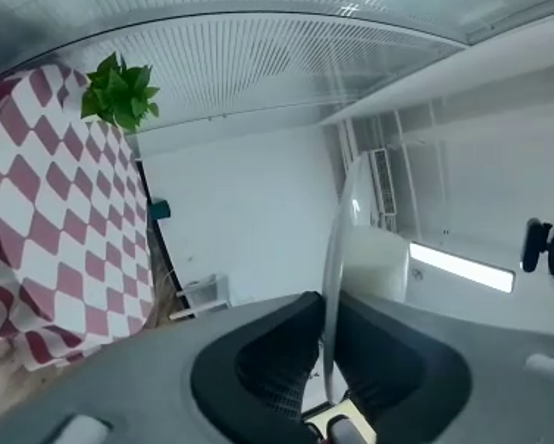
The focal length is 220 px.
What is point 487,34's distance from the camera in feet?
1.60

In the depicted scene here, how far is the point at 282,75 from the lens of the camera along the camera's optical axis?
98.2cm

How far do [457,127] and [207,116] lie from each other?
2.57m

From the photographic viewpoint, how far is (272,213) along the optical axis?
304.9cm

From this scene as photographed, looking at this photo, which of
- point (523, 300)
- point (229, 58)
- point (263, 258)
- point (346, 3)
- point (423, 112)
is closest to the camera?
point (346, 3)

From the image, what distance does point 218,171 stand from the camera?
8.990 ft

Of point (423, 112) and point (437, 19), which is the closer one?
point (437, 19)

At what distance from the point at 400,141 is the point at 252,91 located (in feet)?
8.10

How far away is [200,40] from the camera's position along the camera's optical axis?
56.0 centimetres

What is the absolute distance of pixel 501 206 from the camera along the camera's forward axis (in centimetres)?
159.7

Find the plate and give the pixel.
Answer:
(337,255)

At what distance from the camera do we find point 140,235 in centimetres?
86.1

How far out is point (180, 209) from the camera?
271.6cm

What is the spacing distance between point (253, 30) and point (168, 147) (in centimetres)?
198.6

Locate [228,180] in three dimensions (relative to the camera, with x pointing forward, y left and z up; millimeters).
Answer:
(2798, 618, 514)

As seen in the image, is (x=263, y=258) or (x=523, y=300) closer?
(x=523, y=300)

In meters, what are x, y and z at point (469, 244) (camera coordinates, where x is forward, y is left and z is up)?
(2.121, -2.346, -0.378)

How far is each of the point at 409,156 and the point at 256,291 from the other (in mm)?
2935
